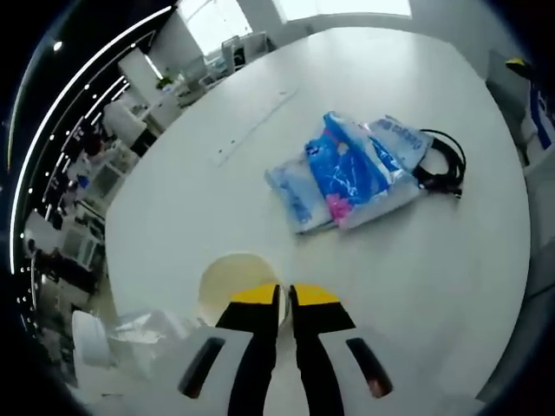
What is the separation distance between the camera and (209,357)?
0.046 metres

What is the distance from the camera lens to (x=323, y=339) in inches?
2.23
